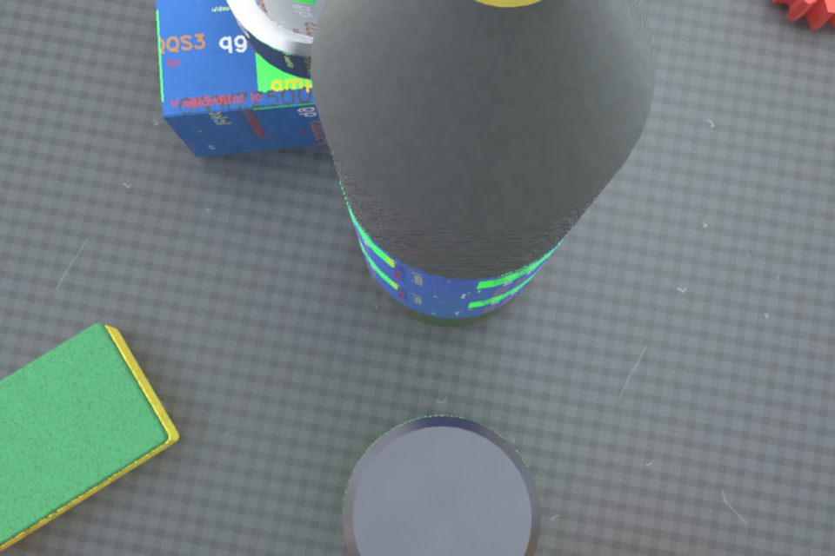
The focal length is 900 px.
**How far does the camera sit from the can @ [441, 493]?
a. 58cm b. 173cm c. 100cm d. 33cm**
d.

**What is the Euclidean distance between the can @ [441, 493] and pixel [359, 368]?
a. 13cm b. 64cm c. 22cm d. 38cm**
a.

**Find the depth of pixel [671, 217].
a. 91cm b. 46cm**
b.

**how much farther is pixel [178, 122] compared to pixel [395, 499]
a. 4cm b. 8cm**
b.

